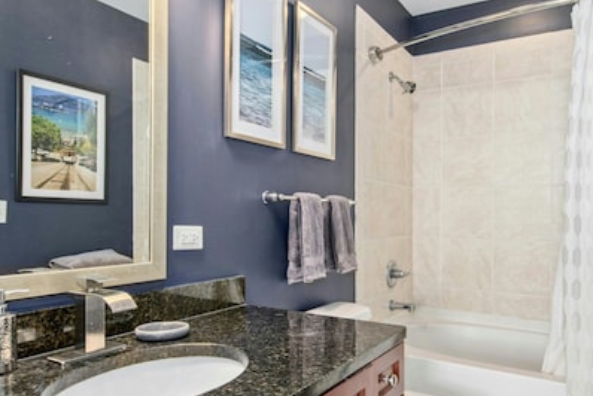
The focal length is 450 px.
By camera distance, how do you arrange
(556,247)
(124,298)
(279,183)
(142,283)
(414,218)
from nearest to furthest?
(124,298) → (142,283) → (279,183) → (556,247) → (414,218)

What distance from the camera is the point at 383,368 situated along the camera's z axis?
3.70 ft

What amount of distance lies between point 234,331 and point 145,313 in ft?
0.80

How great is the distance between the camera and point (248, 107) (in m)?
1.61

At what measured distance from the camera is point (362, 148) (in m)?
2.42

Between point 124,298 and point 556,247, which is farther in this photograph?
point 556,247

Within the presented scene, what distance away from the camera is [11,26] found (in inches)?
40.3

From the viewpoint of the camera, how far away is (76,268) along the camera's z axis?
43.5 inches

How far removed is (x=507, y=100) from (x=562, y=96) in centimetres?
30

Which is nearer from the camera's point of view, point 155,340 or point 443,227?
point 155,340

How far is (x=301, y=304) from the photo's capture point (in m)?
1.91

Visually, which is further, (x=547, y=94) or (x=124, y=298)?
(x=547, y=94)

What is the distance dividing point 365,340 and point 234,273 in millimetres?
604

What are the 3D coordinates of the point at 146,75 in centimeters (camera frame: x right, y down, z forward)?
(-41, -34, 130)

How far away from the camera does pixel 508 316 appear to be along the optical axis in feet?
8.69

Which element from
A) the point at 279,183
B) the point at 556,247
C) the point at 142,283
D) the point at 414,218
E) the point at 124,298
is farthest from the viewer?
the point at 414,218

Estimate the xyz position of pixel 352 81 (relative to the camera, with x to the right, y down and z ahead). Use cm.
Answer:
(29, -60, 234)

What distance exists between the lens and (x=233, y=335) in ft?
3.82

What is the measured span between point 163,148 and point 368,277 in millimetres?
1474

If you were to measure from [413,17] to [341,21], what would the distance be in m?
1.11

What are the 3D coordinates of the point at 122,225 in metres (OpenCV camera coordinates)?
(-0.45, 0.08, 1.22)

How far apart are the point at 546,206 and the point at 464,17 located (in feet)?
4.40

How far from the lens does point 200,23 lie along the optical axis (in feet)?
4.82
